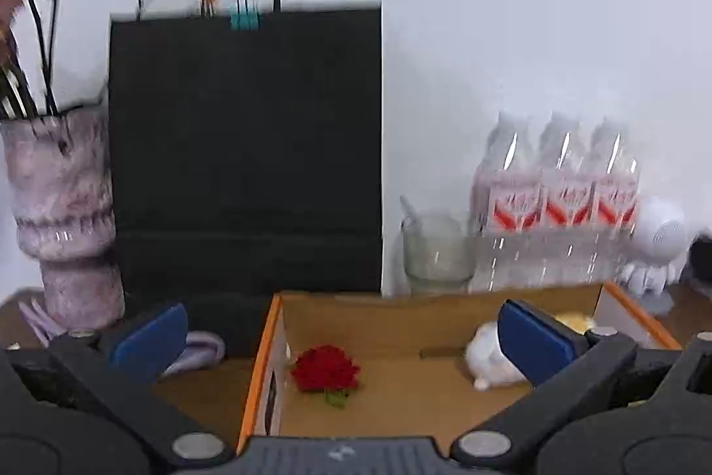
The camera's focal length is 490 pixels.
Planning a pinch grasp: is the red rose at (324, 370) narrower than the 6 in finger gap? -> yes
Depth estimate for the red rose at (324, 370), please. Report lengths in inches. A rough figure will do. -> 15 in, roughly.
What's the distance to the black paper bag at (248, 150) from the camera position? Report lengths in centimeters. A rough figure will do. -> Maybe 41 cm.
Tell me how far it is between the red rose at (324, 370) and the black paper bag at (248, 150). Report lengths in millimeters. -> ~197 mm
